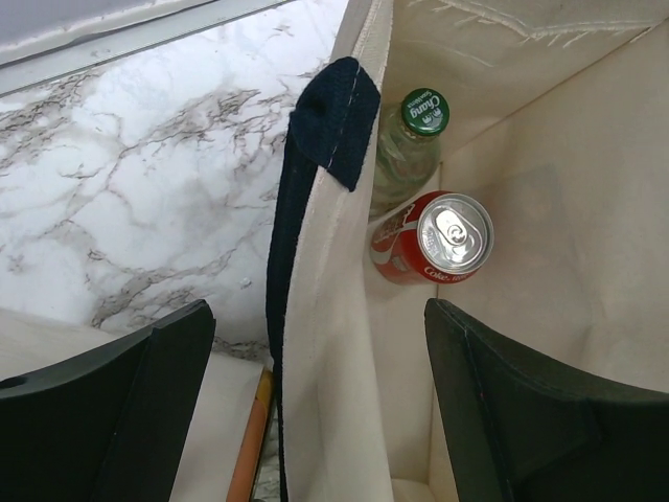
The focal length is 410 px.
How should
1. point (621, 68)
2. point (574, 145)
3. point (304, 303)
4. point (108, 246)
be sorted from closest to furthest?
point (304, 303) < point (621, 68) < point (574, 145) < point (108, 246)

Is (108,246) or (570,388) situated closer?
(570,388)

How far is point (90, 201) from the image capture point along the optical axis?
13.71 inches

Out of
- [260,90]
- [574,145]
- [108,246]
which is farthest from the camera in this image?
[260,90]

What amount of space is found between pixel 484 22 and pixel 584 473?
16.8 cm

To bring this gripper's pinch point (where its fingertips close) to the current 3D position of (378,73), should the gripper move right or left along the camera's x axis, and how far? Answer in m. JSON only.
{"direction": "right", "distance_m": 0.022}

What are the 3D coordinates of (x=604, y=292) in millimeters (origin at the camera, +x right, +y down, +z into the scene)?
(157, 21, 239)

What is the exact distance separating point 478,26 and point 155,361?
0.173m

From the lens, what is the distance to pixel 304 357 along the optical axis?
147mm

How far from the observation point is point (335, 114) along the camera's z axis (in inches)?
5.20

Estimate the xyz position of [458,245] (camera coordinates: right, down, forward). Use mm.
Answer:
(79, -7, 270)

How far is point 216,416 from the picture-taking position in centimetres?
16.5

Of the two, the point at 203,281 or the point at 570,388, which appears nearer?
the point at 570,388

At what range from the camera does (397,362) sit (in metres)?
0.372

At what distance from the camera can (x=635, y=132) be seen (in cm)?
19.8

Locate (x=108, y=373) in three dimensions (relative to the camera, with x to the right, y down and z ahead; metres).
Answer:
(-0.046, 0.023, 0.081)

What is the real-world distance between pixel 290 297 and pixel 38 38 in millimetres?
385

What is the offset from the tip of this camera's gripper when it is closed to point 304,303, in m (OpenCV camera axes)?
(-0.005, -0.002, -0.003)

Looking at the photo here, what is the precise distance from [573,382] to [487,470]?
0.101 ft

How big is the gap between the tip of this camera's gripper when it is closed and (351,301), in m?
0.064

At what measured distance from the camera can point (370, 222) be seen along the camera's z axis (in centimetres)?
36.5

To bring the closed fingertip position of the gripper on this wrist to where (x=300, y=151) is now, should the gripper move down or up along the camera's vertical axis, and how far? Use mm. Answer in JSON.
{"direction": "up", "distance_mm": 54}

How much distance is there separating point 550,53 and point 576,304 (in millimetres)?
155

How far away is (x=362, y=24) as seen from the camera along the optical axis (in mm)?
136

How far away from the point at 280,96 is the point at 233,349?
234mm

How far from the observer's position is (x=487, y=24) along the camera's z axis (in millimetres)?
166

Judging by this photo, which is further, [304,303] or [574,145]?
[574,145]
